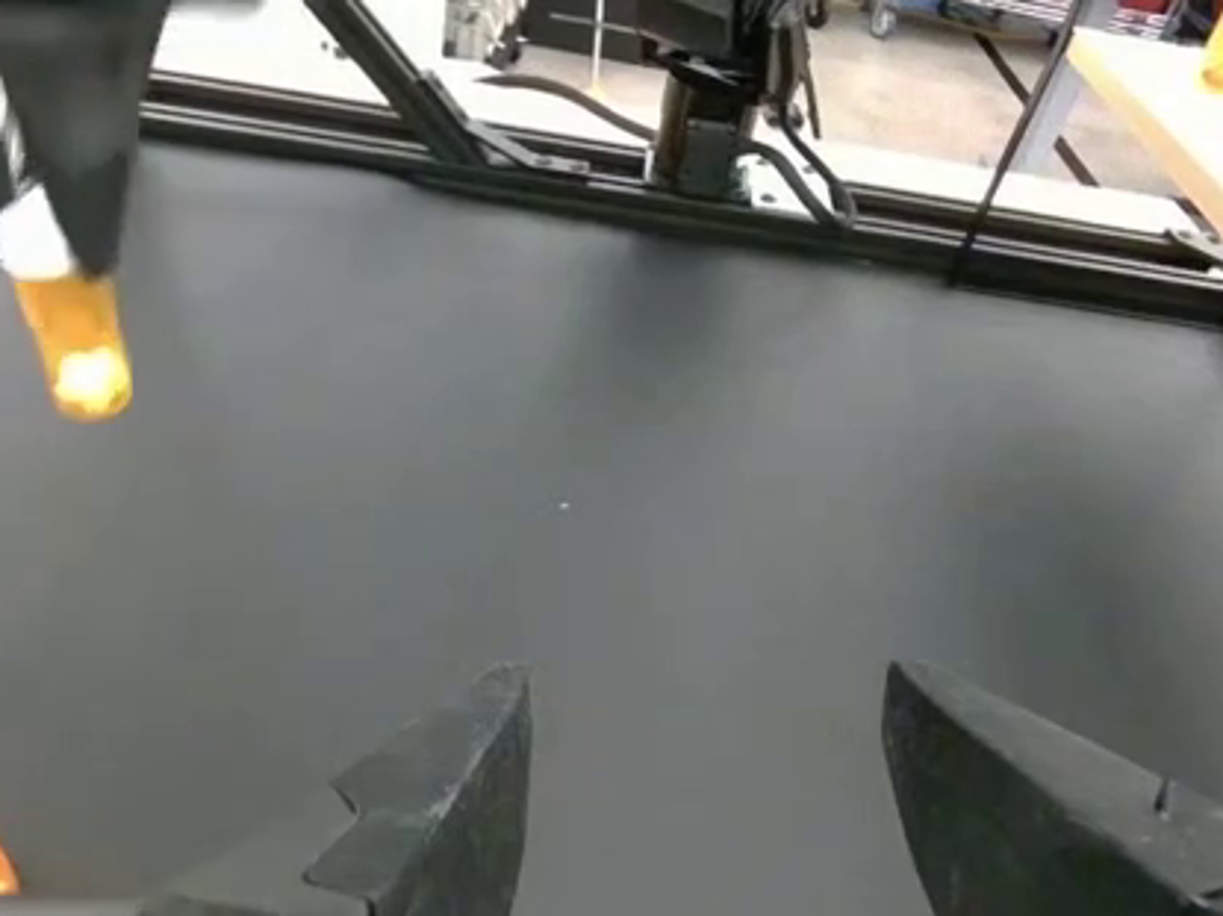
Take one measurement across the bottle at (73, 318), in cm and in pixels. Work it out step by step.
True span ~ 6.5 cm
Edges: (26, 195), (110, 415)
Span in the image = sqrt((110 - 26)**2 + (415 - 195)**2) = 235 px
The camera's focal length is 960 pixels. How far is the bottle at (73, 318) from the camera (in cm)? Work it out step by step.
Distance = focal length * true span / span in the image = 960 * 6.5 / 235 = 26.6 cm
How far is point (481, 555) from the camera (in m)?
0.36
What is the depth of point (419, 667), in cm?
31.8
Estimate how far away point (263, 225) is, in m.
0.50
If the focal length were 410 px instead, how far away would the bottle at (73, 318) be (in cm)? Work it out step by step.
Distance = focal length * true span / span in the image = 410 * 6.5 / 235 = 11.3 cm
